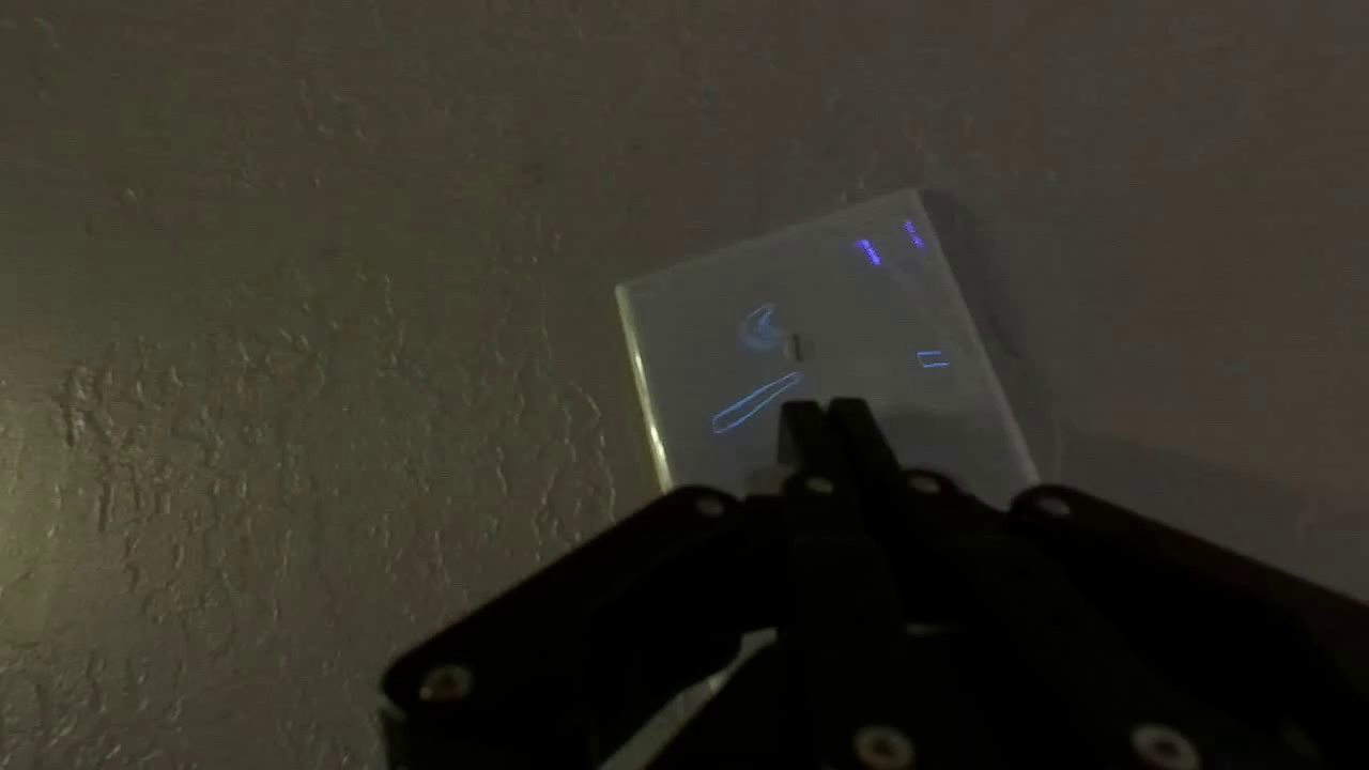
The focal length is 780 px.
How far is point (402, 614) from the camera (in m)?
0.193
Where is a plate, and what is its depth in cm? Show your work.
Pixel: (857, 321)
Endpoints: (650, 441), (1011, 328)
Size in pixels = sqrt((1011 - 650)**2 + (441 - 328)**2) = 378 px
Physical size ~ 8.8 cm
Distance from the camera = focal length * physical size / size in pixels = 780 * 8.8 / 378 = 18.2 cm
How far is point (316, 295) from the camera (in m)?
0.228
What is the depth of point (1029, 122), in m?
0.196
